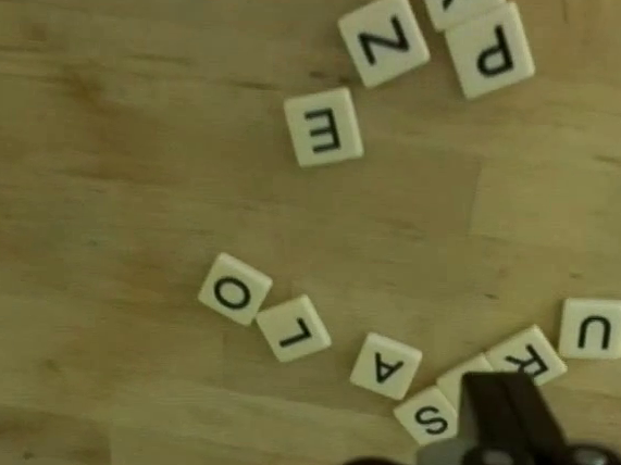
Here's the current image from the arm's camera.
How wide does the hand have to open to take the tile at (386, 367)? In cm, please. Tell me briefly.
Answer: The tile at (386, 367) is roughly 1.9 cm across.
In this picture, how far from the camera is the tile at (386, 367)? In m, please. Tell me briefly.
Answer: The tile at (386, 367) appears at a camera distance of 0.258 m.
